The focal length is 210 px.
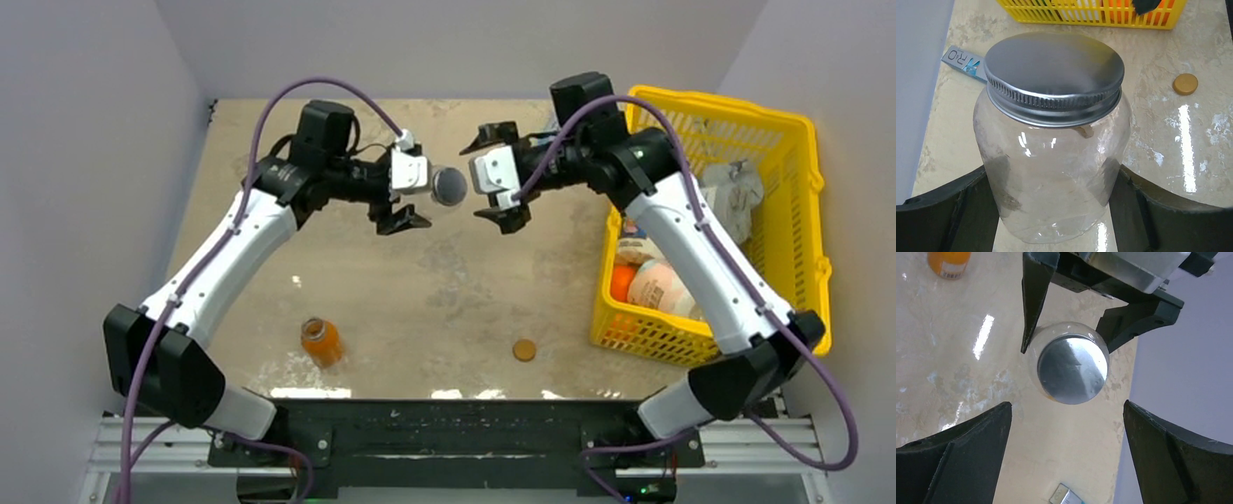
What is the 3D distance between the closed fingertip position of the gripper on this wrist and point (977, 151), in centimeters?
38.1

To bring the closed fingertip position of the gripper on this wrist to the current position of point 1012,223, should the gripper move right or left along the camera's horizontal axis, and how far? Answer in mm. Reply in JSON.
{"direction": "left", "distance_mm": 23}

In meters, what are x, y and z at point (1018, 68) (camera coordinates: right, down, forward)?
(-0.017, -0.020, 0.069)

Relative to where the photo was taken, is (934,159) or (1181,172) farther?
(934,159)

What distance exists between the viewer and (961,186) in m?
0.09

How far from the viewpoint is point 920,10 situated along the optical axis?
0.54 m

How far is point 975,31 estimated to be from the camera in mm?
573

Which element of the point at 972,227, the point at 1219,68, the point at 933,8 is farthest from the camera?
the point at 933,8

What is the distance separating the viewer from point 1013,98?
0.205ft

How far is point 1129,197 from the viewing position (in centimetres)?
9.1

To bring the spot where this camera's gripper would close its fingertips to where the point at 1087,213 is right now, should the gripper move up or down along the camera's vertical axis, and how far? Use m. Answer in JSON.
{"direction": "down", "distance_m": 0.024}

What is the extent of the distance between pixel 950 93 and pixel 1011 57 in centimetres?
55.1

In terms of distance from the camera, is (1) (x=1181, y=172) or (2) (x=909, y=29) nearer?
(1) (x=1181, y=172)

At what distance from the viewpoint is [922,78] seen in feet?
1.76

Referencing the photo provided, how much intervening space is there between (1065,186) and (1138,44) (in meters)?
0.42

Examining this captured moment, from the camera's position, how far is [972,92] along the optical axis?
519 millimetres

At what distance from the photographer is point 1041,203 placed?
92mm

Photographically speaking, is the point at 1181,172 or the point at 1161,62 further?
the point at 1161,62

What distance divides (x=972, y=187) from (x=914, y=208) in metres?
0.03

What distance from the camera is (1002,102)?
6.7 cm

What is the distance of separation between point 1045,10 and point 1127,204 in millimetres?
469

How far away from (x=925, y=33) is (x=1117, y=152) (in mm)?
675

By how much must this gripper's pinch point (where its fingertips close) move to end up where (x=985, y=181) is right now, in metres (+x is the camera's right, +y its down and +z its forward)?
(-0.035, 0.004, -0.042)

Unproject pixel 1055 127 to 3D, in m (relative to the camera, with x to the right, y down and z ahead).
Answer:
(-0.004, 0.000, 0.066)

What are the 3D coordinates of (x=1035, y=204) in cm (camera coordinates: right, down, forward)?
(-1.5, 3.5, 9.3)

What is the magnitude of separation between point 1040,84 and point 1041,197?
0.162 ft

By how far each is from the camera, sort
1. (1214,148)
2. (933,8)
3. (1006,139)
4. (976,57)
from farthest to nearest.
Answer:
1. (933,8)
2. (976,57)
3. (1214,148)
4. (1006,139)
